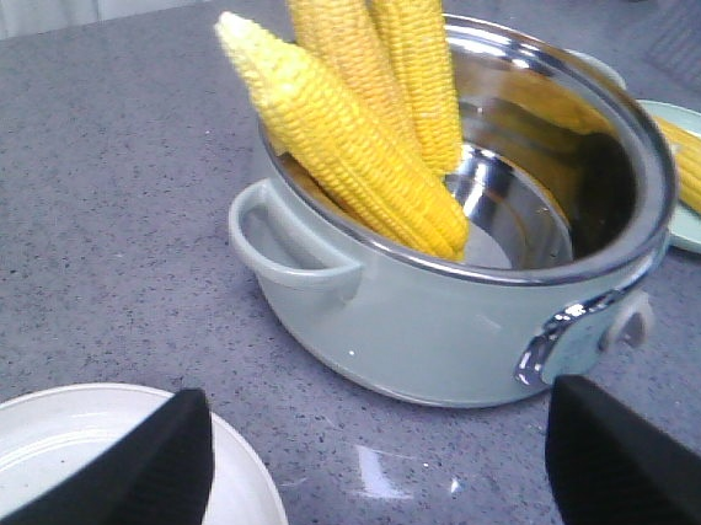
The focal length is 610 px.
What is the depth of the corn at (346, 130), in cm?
30.1
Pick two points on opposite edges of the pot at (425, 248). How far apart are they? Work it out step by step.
Actual span ≈ 25.5 cm
Endpoints: (290, 332), (645, 114)
Span in the image = √((645 - 290)² + (332 - 114)²) = 417 px
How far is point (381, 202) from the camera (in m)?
0.319
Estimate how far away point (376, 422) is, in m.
0.367
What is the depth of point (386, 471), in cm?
34.8
